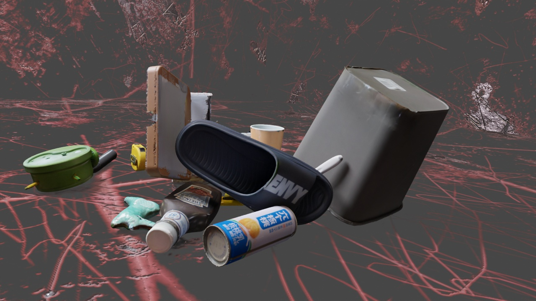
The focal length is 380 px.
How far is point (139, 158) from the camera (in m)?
0.871
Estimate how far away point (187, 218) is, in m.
0.560
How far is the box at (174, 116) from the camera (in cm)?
71.3
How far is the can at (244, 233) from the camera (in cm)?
52.7
